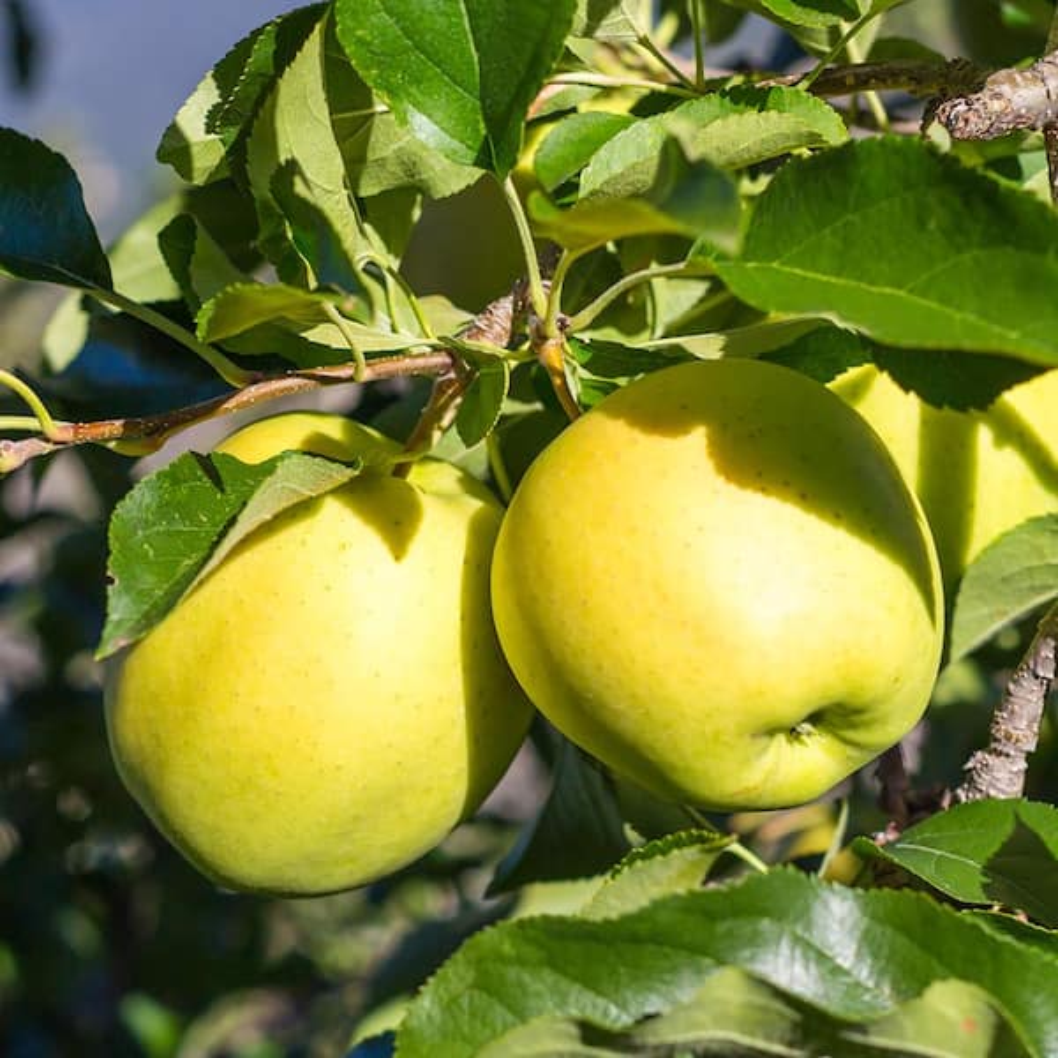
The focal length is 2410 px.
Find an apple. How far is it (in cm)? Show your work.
Position in the image: (325, 679)
Edge pixels: (223, 884), (434, 461)
Span in the image = sqrt((434 - 223)**2 + (884 - 461)**2) = 473 px
True span ~ 8.1 cm
Distance from the camera = focal length * true span / span in the image = 2410 * 8.1 / 473 = 41.3 cm
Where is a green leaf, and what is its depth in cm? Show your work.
Position in the image: (304, 177)
Edge pixels: (314, 283), (318, 22)
Span in the image = sqrt((318 - 314)**2 + (283 - 22)**2) = 261 px
True span ~ 4.2 cm
Distance from the camera = focal length * true span / span in the image = 2410 * 4.2 / 261 = 38.8 cm
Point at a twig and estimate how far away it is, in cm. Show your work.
Position in the image: (1016, 722)
Edge pixels: (981, 799), (1057, 605)
Span in the image = sqrt((1057 - 981)**2 + (799 - 605)**2) = 208 px
True span ~ 3.6 cm
Distance from the camera = focal length * true span / span in the image = 2410 * 3.6 / 208 = 41.7 cm
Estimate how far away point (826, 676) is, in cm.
37.5
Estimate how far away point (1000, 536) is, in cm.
44.1
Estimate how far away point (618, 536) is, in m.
0.38
